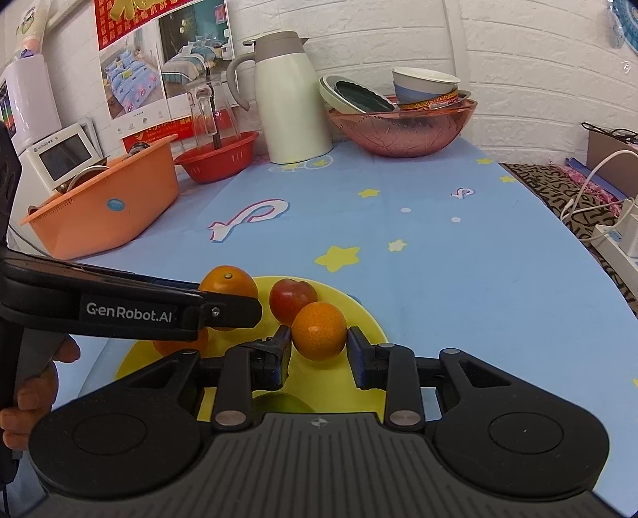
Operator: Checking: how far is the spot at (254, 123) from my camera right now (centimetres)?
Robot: 58.7 cm
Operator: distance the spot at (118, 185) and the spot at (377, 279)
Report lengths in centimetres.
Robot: 36.3 cm
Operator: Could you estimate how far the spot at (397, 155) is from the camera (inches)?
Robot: 17.3 in
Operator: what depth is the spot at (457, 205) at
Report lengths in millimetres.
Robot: 294 mm
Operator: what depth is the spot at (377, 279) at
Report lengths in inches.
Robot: 8.8 in
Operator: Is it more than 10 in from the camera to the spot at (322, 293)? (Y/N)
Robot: N
